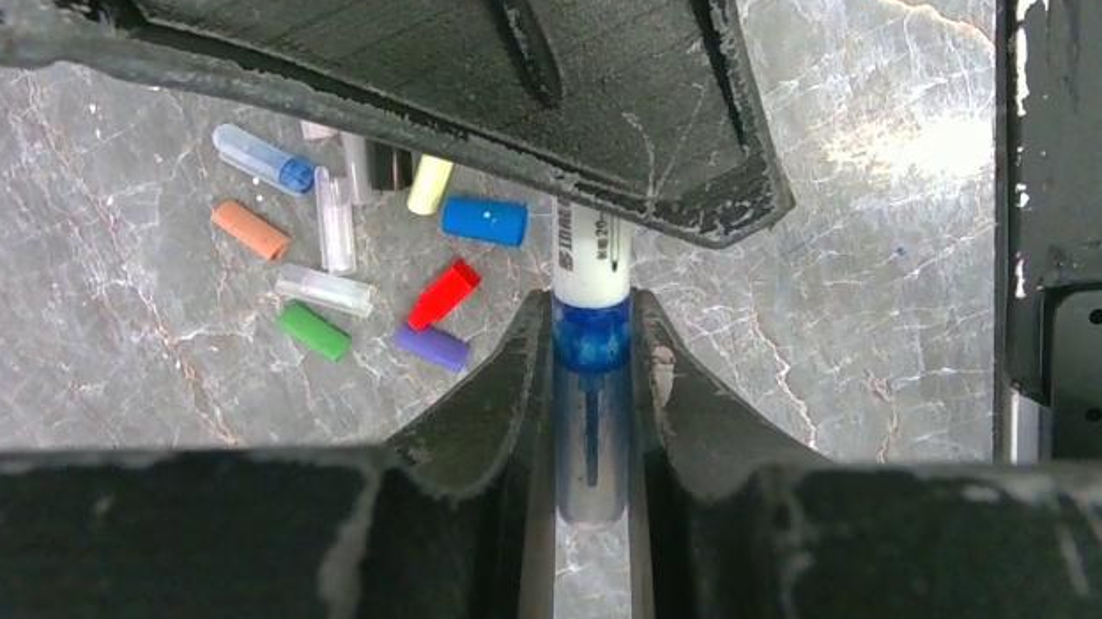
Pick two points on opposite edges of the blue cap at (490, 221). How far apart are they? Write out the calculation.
Real size ≈ 3.4 cm
Edges: (441, 214), (526, 226)
Apparent size = √((526 - 441)² + (226 - 214)²) = 86 px
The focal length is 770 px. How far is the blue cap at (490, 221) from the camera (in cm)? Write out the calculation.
Distance from the camera = focal length × real size / apparent size = 770 × 3.4 / 86 = 30.4 cm
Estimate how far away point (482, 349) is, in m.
0.33
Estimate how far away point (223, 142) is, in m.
0.31
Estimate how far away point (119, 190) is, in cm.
33.0
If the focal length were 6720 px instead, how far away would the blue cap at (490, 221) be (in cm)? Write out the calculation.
Distance from the camera = focal length × real size / apparent size = 6720 × 3.4 / 86 = 265.7 cm
